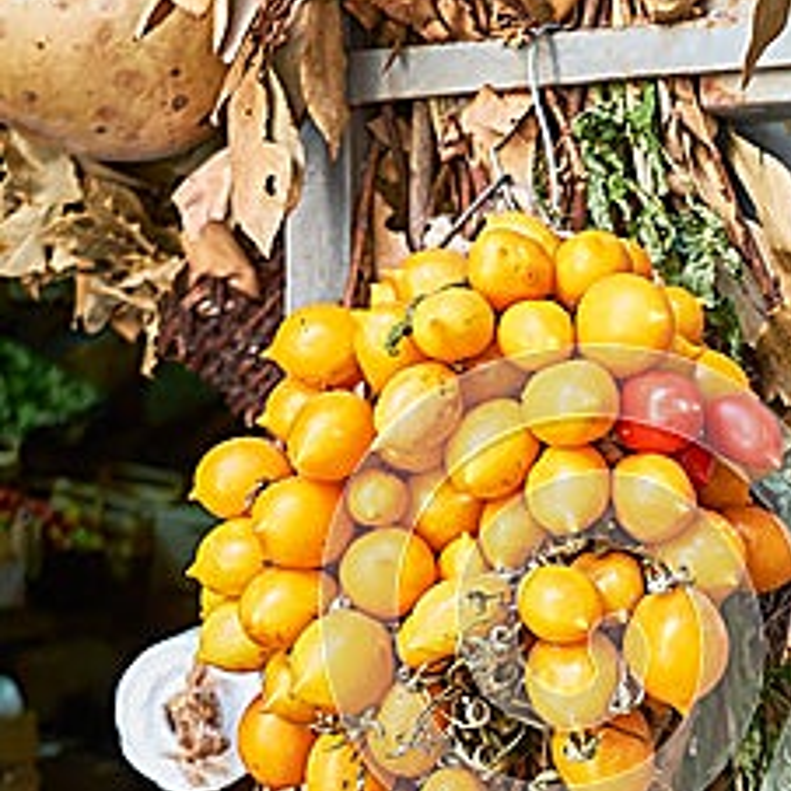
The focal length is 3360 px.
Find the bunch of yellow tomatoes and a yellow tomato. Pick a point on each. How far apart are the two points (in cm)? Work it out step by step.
Bunch of yellow tomatoes: at (484, 526), depth: about 119.3 cm
Yellow tomato: at (677, 645), depth: about 117.6 cm
Gap in the image plane: about 8.0 cm
Depth gap = 119.3 - 117.6 = 1.7 cm
Distance = sqrt(gap in the image plane^2 + depth gap^2) = sqrt(8.0^2 + 1.7^2) = 8.2 cm
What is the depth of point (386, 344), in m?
1.224
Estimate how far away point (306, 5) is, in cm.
132.8
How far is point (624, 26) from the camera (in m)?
1.310
